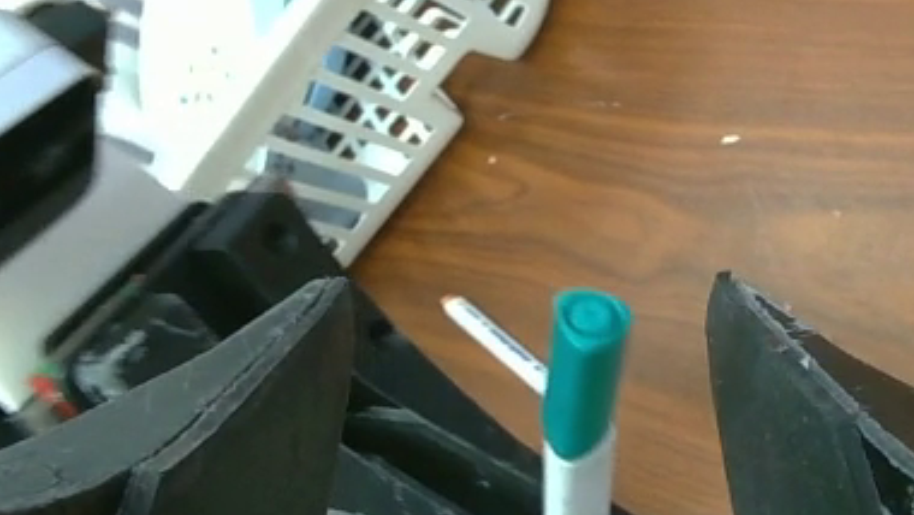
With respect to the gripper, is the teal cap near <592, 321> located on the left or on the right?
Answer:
From what I can see, right.
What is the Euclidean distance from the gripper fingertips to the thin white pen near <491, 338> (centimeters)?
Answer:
36.0 centimetres from the fingertips.
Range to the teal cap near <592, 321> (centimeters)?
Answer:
Looks like 14.7 centimetres.
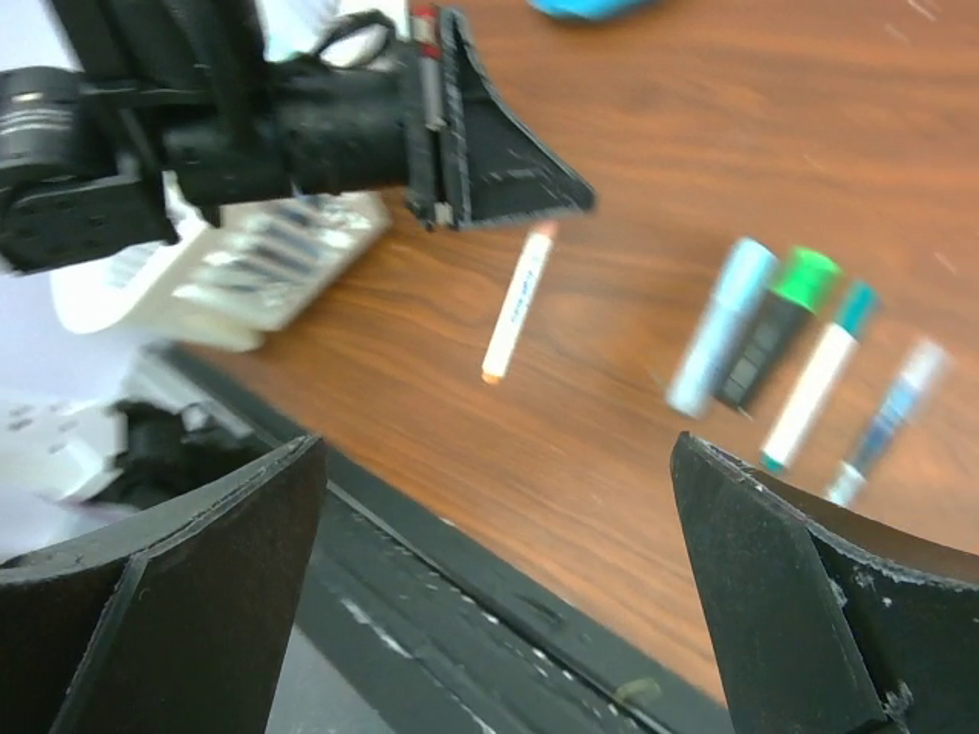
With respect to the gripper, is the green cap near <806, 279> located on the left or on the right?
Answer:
From what I can see, right.
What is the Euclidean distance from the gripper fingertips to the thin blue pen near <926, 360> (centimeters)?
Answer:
29.9 centimetres from the fingertips.
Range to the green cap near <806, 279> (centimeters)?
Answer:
Looks like 36.1 centimetres.
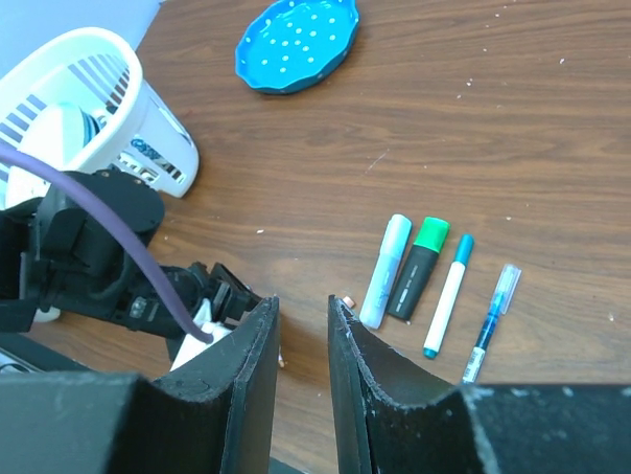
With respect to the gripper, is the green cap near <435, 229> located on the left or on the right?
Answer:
From what I can see, right.
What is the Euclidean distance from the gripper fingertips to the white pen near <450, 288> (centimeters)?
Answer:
27.1 centimetres from the fingertips.
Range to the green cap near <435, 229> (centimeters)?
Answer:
Looks like 40.1 centimetres.
